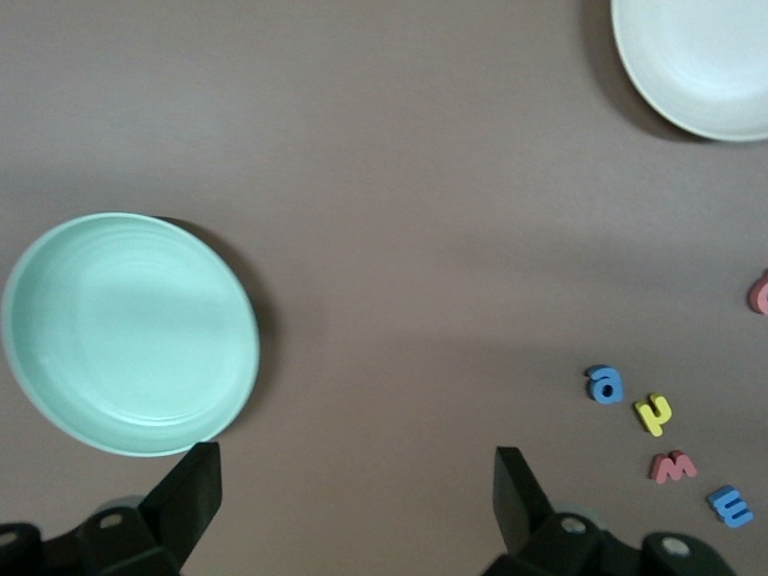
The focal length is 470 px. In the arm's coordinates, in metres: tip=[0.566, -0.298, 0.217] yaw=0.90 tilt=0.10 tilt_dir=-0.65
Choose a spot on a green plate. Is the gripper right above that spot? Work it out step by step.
Green plate: pixel (132, 336)
Where the gripper would land: (374, 317)
Error right in the picture ≈ -0.202 m
Error up in the picture ≈ -0.013 m
Picture right, in the arm's axes = (cos(yaw), sin(yaw)) = (cos(0.90), sin(0.90)) = (0.622, 0.783)
Picture up, in the arm's axes = (-sin(yaw), cos(yaw)) = (-0.783, 0.622)
Move = error right · picture right + error up · picture up = -0.202 · (0.622, 0.783) + (-0.013) · (-0.783, 0.622) = (-0.115, -0.166) m
Target = tip + move = (0.566, -0.298) + (-0.115, -0.166) = (0.451, -0.464) m
Length of the move = √((-0.115)² + (-0.166)²) = 0.202 m
Lined up (within 0.02 m)? 0.202 ≥ 0.02, so no
